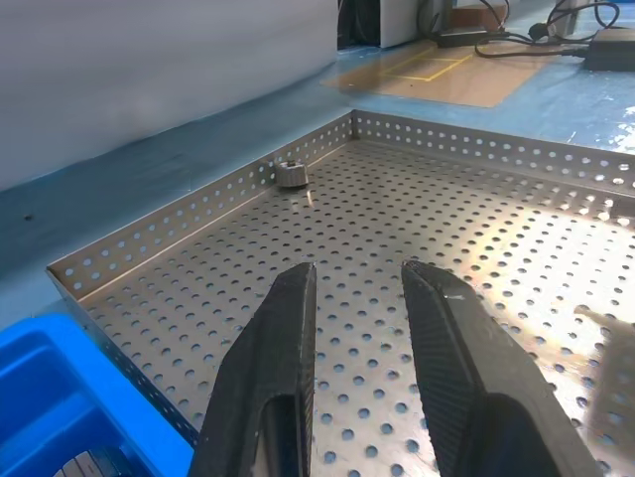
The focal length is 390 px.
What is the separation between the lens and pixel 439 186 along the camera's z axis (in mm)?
388

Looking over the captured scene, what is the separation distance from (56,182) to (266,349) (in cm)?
53.3

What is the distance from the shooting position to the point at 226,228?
35.8 cm

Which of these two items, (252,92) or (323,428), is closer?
(323,428)

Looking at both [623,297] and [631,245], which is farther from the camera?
[631,245]

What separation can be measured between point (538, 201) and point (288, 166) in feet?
0.783

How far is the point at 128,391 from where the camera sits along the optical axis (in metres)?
0.171

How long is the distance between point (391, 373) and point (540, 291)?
122mm

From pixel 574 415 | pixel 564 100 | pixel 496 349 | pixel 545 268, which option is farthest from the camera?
pixel 564 100

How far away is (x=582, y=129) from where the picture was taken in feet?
1.527

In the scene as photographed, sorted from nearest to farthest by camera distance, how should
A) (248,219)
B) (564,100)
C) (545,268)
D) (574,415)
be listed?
(574,415) → (545,268) → (248,219) → (564,100)

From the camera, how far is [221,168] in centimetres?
47.1

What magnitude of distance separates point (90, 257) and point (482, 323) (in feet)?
1.019

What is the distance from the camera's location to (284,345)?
6.7cm

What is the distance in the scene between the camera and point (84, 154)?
1.674 feet

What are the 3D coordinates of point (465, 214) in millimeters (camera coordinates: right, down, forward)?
(131, -25, 344)

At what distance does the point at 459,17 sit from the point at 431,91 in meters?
0.479

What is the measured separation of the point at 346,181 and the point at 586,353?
262 mm

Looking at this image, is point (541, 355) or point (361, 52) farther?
point (361, 52)

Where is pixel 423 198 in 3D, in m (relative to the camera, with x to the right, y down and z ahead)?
(0.101, -0.042, 0.373)

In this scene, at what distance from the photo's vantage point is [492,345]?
0.212ft

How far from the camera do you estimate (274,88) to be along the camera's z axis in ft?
2.356

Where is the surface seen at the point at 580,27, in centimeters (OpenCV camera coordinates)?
(61.0, -50.1, 88.6)
